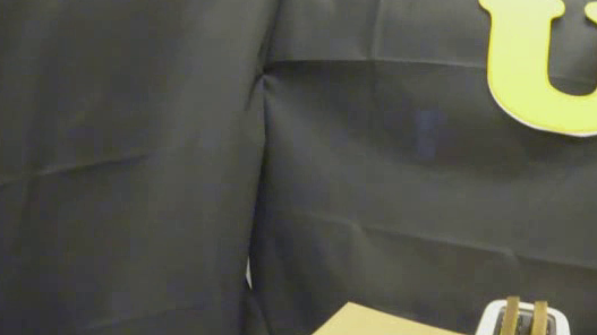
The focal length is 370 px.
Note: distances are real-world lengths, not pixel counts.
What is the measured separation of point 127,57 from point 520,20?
0.789m

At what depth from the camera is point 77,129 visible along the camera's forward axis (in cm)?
61.1

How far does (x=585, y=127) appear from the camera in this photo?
0.515 m

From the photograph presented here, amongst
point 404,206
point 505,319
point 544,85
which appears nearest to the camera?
point 505,319

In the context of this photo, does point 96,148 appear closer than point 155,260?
Yes

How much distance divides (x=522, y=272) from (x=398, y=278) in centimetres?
28.1

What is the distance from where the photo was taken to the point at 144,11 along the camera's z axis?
650mm

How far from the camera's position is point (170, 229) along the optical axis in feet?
2.526

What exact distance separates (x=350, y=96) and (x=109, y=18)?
56.8cm

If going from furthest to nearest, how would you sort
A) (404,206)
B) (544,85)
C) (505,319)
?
(404,206) > (544,85) > (505,319)

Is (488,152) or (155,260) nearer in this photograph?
(488,152)

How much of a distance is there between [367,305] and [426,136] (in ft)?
1.559

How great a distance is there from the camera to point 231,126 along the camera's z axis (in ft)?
2.766

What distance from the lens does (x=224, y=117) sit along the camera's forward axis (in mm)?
827

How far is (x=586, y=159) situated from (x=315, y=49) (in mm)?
662

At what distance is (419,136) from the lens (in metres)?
0.708

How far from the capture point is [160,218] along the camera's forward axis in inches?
29.64

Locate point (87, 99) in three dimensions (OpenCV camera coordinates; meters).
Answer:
(-0.422, -0.159, 0.615)

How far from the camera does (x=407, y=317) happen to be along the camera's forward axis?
746 millimetres

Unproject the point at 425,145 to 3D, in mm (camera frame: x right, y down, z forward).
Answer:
(256, -54, 702)

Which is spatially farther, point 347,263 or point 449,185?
point 347,263

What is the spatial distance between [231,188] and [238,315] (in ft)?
1.313

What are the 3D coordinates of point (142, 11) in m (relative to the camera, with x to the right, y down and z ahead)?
(-0.344, -0.372, 0.646)
